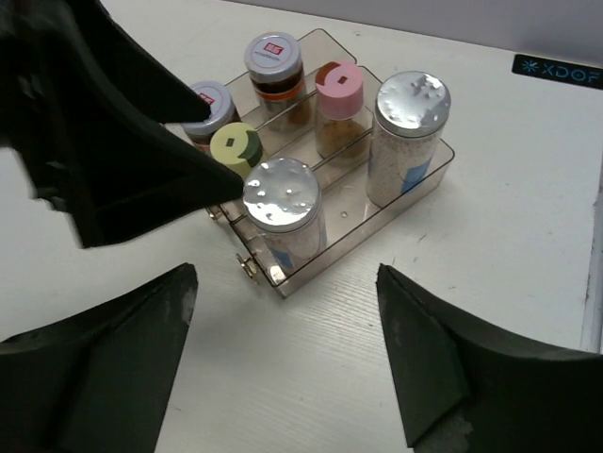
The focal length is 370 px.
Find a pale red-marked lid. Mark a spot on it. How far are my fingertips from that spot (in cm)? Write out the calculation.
Where the fingertips would meet: at (286, 273), depth ≈ 14.9 cm
Pale red-marked lid: at (340, 79), depth ≈ 35.3 cm
Forward = object depth − fingertip depth = 35.3 − 14.9 = 20.4 cm
Right of the fingertips ≈ 4.4 cm
Down from the fingertips ≈ -16.3 cm
Straight-line distance = √(forward² + right² + down²) = √(20.4² + 4.4² + (-16.3)²) = 26.5 cm
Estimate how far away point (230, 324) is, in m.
0.39
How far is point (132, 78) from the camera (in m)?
0.23
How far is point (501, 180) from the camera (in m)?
0.42
